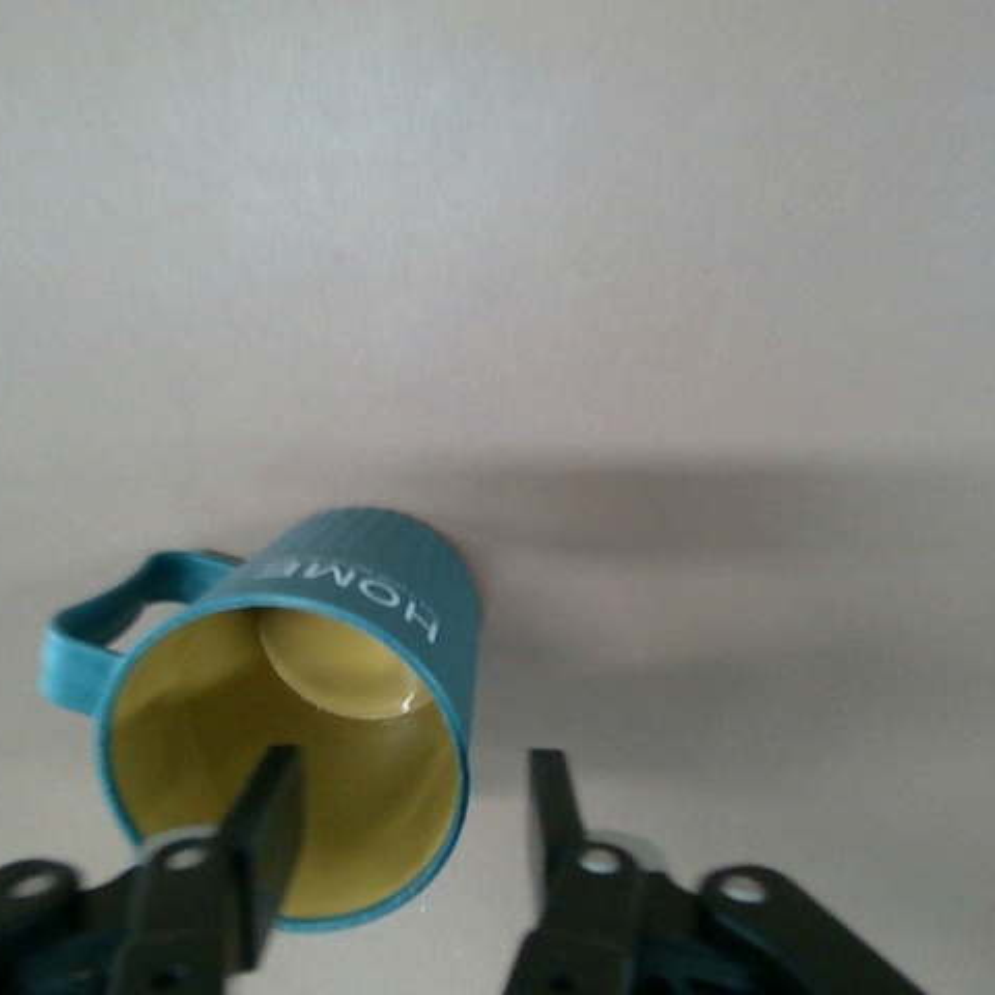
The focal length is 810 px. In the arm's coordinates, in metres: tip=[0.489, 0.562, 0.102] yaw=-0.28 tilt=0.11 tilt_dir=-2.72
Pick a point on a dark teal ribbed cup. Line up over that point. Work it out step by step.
Dark teal ribbed cup: at (347, 672)
Going straight down, the gripper lands at: (463, 618)
Gap right in the picture ≈ -0.037 m
Gap up in the picture ≈ -0.015 m
Picture right, in the arm's axes = (cos(yaw), sin(yaw)) = (cos(-0.28), sin(-0.28)) = (0.961, -0.276)
Picture up, in the arm's axes = (-sin(yaw), cos(yaw)) = (0.276, 0.961)
Move = gap right × picture right + gap up × picture up = -0.037 × (0.961, -0.276) + (-0.015) × (0.276, 0.961) = (-0.040, -0.004) m
New position = tip + move = (0.489, 0.562) + (-0.040, -0.004) = (0.449, 0.558) m
Length of the move = √((-0.040)² + (-0.004)²) = 0.040 m
Lined up before the move (within 0.02 m)? 0.040 ≥ 0.02, so no
